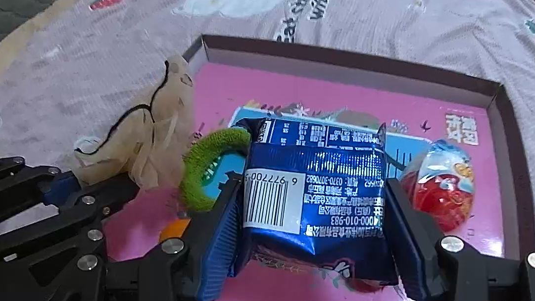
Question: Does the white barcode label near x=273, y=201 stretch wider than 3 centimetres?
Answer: no

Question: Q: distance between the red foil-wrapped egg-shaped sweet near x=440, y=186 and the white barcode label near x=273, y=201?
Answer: 10.1 centimetres

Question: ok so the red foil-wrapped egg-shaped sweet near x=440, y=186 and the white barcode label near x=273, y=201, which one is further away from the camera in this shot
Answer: the red foil-wrapped egg-shaped sweet

